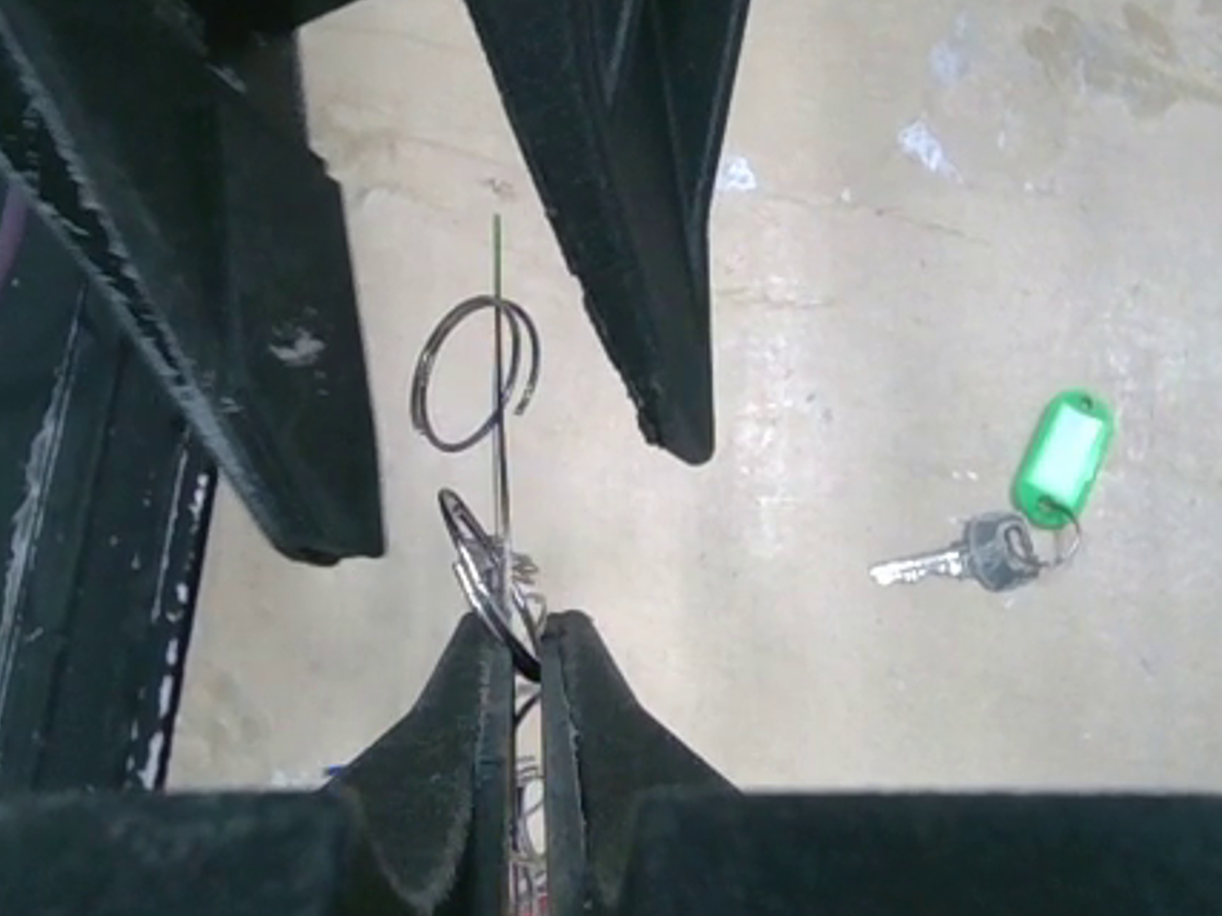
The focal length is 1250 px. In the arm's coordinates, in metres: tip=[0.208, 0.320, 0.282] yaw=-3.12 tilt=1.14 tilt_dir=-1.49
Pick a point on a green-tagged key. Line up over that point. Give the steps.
Green-tagged key: pixel (1074, 427)
Going straight down, the gripper lands at: (629, 726)
Gap right in the picture ~ 0.150 m
Gap up in the picture ~ 0.095 m
Picture right, in the arm's axes = (cos(yaw), sin(yaw)) = (cos(-3.12), sin(-3.12)) = (-1.000, -0.022)
Picture up, in the arm's axes = (-sin(yaw), cos(yaw)) = (0.022, -1.000)
Move = gap right * picture right + gap up * picture up = 0.150 * (-1.000, -0.022) + 0.095 * (0.022, -1.000) = (-0.148, -0.098) m
Target = tip + move = (0.208, 0.320) + (-0.148, -0.098) = (0.060, 0.222) m
Length of the move = sqrt((-0.148)**2 + (-0.098)**2) = 0.178 m
Lined up already (within 0.02 m)? 0.178 >= 0.02, so no
